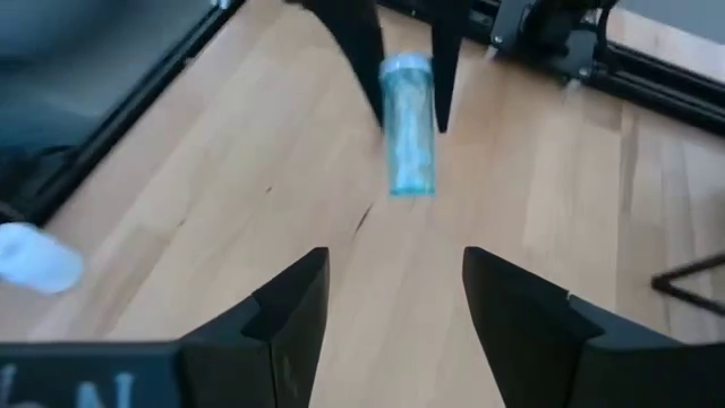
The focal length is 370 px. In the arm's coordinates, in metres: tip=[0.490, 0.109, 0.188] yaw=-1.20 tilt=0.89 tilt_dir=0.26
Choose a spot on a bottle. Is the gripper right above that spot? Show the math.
Bottle: at (41, 265)
Going straight down, the gripper lands at: (339, 353)
Offset right in the image: about -0.203 m
Offset up in the image: about 0.044 m
Image right, in the arm's axes = (cos(yaw), sin(yaw)) = (cos(-1.20), sin(-1.20)) = (0.362, -0.932)
Image up, in the arm's axes = (-sin(yaw), cos(yaw)) = (0.932, 0.362)
Move = offset right * image right + offset up * image up = -0.203 * (0.362, -0.932) + 0.044 * (0.932, 0.362) = (-0.032, 0.205) m
Target = tip + move = (0.490, 0.109) + (-0.032, 0.205) = (0.458, 0.314) m
Distance to move = sqrt((-0.032)^2 + 0.205^2) = 0.207 m
Lined up (within 0.02 m)? 0.207 >= 0.02, so no
